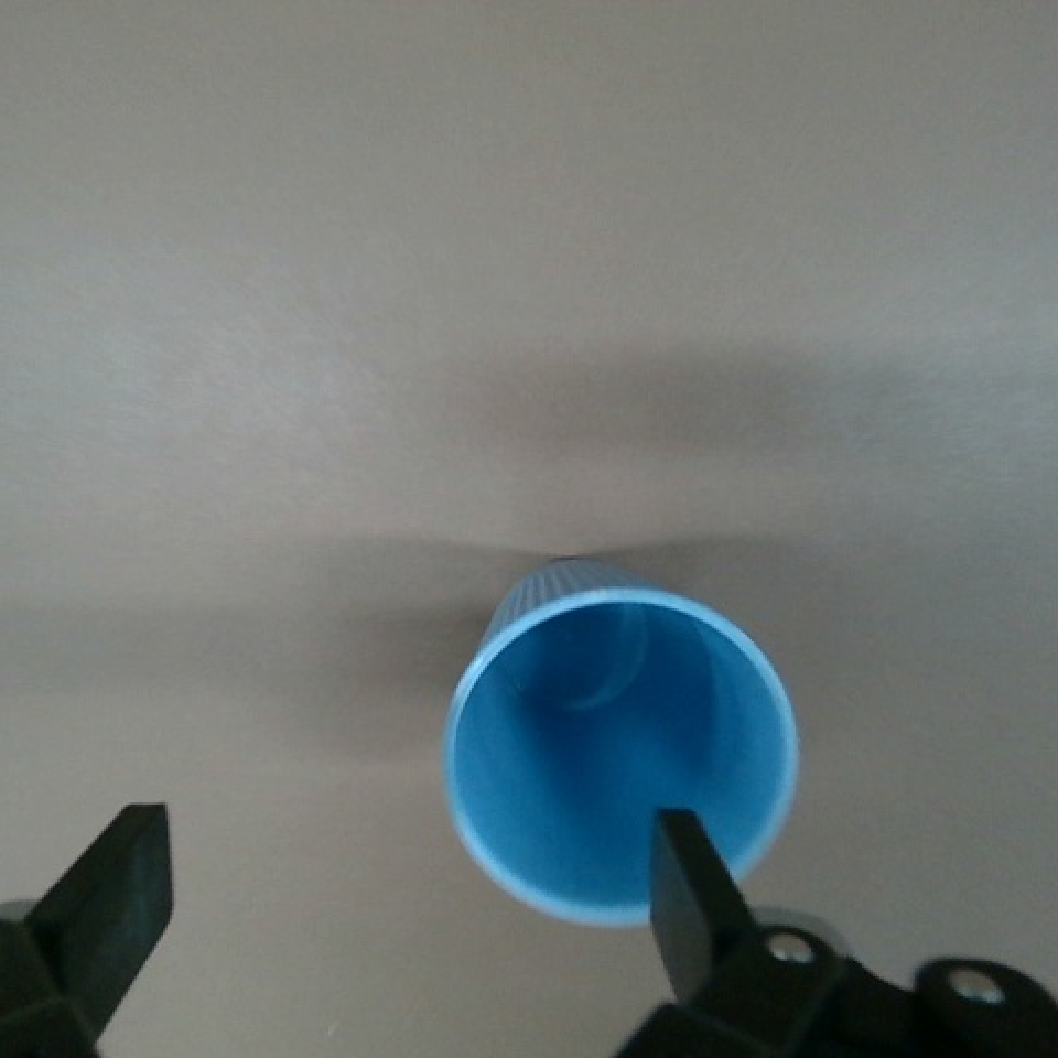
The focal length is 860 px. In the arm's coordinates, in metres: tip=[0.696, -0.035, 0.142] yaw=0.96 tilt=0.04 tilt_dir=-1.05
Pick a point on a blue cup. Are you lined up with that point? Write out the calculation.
Blue cup: pixel (622, 761)
Spot straight below the gripper: (440, 667)
Gap right in the image ≈ 0.055 m
Gap up in the image ≈ -0.016 m
Image right, in the arm's axes = (cos(yaw), sin(yaw)) = (cos(0.96), sin(0.96)) = (0.574, 0.819)
Image up, in the arm's axes = (-sin(yaw), cos(yaw)) = (-0.819, 0.574)
Move = gap right × image right + gap up × image up = 0.055 × (0.574, 0.819) + (-0.016) × (-0.819, 0.574) = (0.045, 0.036) m
Goal = tip + move = (0.696, -0.035) + (0.045, 0.036) = (0.741, 0.001) m
Distance to move = √(0.045² + 0.036²) = 0.058 m
Lined up (within 0.02 m)? 0.058 ≥ 0.02, so no
